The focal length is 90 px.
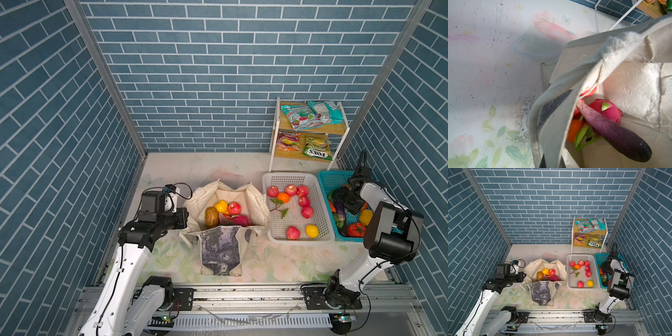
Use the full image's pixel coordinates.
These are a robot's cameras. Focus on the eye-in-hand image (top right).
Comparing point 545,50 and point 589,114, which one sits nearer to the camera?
point 589,114

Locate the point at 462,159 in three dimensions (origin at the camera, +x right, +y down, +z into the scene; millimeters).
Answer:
(-214, 155, 175)

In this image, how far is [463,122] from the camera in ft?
0.64

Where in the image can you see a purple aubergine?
[616,134]

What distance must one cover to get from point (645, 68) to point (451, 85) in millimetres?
437

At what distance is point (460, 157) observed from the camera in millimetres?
175

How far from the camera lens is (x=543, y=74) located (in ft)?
1.04

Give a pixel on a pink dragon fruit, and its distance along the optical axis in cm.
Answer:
(608, 111), 23.2 cm

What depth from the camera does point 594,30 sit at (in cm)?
52.5

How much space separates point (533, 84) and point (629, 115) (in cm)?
28.7

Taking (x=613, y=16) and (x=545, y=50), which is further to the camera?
(x=613, y=16)

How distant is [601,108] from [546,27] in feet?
1.11

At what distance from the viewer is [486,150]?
0.20 metres

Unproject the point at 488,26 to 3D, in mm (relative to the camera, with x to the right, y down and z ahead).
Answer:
(-222, -166, 283)

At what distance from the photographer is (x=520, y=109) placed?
257mm

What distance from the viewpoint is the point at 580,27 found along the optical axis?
0.48 m

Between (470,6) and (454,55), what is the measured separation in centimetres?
15.7

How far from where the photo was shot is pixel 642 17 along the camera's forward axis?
0.72 m

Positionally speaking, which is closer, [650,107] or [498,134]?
[498,134]
